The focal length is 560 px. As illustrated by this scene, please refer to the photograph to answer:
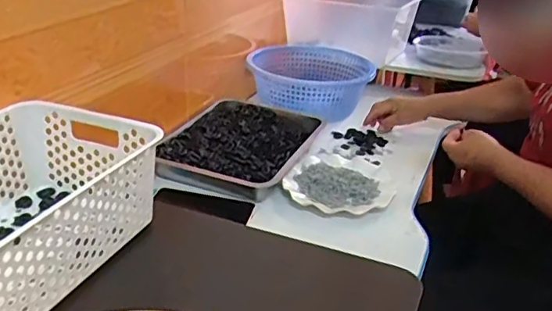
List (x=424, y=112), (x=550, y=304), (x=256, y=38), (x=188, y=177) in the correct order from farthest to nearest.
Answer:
1. (x=256, y=38)
2. (x=424, y=112)
3. (x=188, y=177)
4. (x=550, y=304)

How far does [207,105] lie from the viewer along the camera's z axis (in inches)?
45.67

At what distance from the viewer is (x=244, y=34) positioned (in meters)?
1.554

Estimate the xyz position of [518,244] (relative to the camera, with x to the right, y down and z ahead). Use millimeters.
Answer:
(352, 130, 815)

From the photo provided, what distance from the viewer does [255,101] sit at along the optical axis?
48.69 inches

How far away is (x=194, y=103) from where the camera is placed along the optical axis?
43.66 inches

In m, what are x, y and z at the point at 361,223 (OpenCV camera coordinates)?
(0.132, 0.106, 0.867)

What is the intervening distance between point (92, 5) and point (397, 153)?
620 mm

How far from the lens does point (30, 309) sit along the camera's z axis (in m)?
0.485

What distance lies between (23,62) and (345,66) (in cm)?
84.0

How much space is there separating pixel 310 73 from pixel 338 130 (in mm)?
279

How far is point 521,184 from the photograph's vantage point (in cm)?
82.0

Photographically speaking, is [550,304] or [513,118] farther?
[513,118]

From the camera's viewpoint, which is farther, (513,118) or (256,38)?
(256,38)

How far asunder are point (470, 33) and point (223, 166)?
1.160m

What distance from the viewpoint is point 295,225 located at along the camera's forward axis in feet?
2.949

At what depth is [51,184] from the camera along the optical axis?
27.89 inches

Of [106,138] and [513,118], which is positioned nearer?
[106,138]

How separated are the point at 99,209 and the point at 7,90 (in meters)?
0.232

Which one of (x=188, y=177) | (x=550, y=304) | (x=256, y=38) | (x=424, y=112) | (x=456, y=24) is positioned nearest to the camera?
(x=550, y=304)

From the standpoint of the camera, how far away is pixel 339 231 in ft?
2.879

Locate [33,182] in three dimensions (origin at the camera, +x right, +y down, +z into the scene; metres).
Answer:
(-0.305, 0.034, 0.705)

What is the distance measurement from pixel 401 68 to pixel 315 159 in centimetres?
51.5
